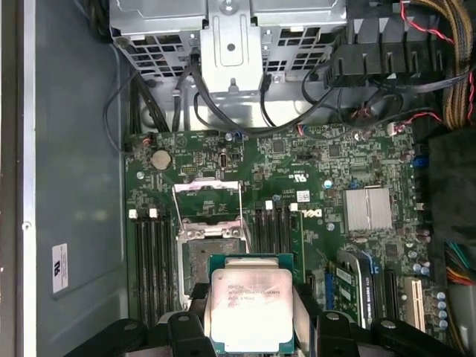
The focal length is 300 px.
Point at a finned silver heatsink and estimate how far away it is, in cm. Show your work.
Position in the image: (367, 204)
Endpoints: (345, 210), (391, 208)
Span in the image = √((391 − 345)² + (210 − 208)²) = 46 px
True span ≈ 4.5 cm
Distance = focal length × true span ÷ span in the image = 300 × 4.5 ÷ 46 = 29.3 cm
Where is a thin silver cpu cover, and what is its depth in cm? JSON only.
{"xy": [251, 299], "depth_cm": 15.2}
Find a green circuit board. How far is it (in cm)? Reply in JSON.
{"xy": [293, 172], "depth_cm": 30.8}
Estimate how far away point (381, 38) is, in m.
0.239
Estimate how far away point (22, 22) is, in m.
0.166
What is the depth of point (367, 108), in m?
0.300
